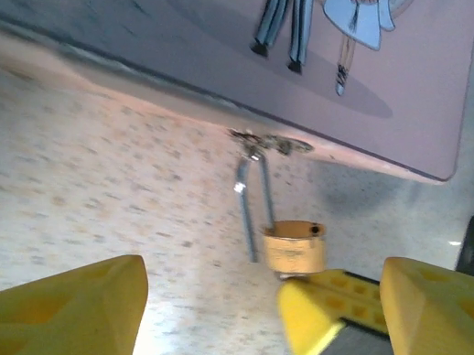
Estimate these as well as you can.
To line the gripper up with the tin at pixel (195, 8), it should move 1.7 cm left and 6.3 cm up.
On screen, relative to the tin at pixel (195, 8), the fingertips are lower.
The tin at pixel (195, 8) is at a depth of 8.8 cm.
